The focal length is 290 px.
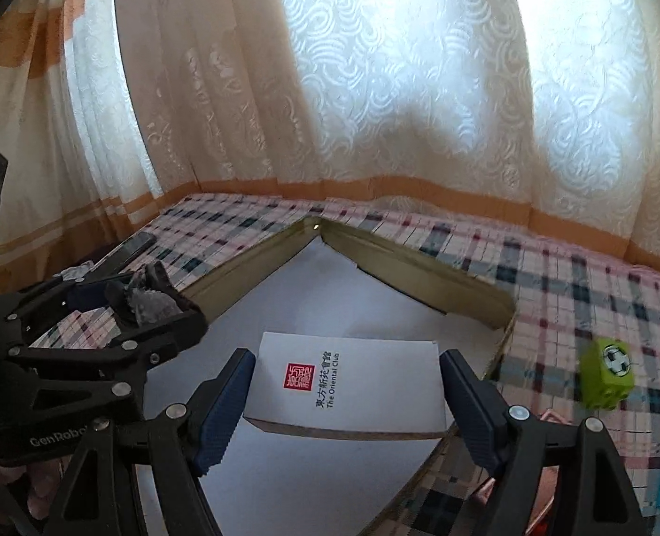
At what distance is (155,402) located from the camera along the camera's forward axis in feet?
0.565

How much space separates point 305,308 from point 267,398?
132mm

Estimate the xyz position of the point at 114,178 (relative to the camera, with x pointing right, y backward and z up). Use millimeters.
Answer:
(-579, -587, 242)

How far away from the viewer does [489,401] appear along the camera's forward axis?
0.071 m

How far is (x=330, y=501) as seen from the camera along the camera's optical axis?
0.115m

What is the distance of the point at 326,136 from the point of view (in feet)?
1.124

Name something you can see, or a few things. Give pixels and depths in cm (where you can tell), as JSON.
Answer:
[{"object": "green cube", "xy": [610, 377]}, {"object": "tray", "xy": [416, 267], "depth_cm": 20.8}, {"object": "white box", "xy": [355, 382], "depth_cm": 10.2}, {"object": "clip", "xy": [147, 302], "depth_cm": 13.6}]

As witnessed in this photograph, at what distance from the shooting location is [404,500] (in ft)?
0.372

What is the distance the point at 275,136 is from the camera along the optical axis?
38.6cm

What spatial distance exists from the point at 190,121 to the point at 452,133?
0.449 metres

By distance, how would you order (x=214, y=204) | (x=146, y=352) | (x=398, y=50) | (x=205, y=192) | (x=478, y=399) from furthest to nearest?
(x=205, y=192) → (x=214, y=204) → (x=398, y=50) → (x=146, y=352) → (x=478, y=399)

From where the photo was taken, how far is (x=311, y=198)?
42.3 centimetres

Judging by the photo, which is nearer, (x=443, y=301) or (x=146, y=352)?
(x=146, y=352)

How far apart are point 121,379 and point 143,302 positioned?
0.066 m

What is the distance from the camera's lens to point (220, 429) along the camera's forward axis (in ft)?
0.248

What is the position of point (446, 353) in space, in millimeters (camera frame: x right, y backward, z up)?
(45, -102, -33)

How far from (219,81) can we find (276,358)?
443mm

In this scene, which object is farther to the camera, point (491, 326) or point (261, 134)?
point (261, 134)
